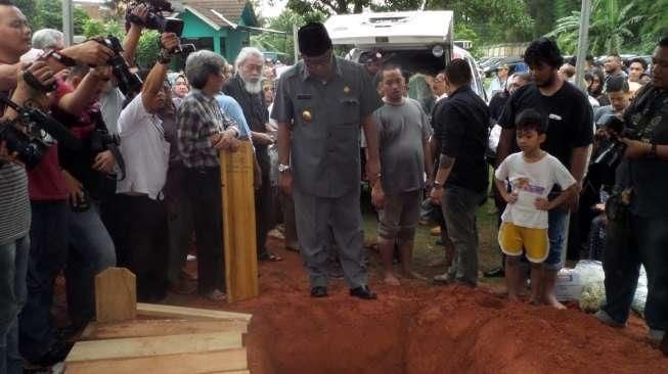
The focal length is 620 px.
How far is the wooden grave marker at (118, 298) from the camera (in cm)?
323.4
